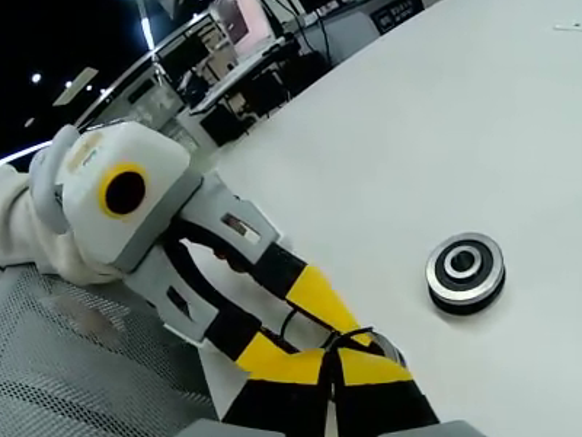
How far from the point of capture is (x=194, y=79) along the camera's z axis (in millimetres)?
3695

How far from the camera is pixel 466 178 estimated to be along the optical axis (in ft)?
0.634

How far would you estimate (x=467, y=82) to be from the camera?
277 millimetres

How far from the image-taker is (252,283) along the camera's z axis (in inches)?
10.30

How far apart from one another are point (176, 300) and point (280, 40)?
0.668 metres

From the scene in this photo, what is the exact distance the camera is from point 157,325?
0.272 m

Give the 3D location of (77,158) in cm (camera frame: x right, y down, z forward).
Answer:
(-10.8, -2.8, 12.6)

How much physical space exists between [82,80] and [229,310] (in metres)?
6.037

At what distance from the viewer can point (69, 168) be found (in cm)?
12.5

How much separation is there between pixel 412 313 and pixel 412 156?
149mm

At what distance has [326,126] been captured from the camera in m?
0.409

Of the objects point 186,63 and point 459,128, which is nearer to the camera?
point 459,128

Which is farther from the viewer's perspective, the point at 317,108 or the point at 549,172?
the point at 317,108

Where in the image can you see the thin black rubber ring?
(363, 344)

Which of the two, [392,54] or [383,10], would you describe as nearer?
[392,54]

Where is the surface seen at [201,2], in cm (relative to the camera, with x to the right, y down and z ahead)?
(-176.3, -390.5, 447.4)

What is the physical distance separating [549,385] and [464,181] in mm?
151

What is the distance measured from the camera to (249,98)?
3743 millimetres
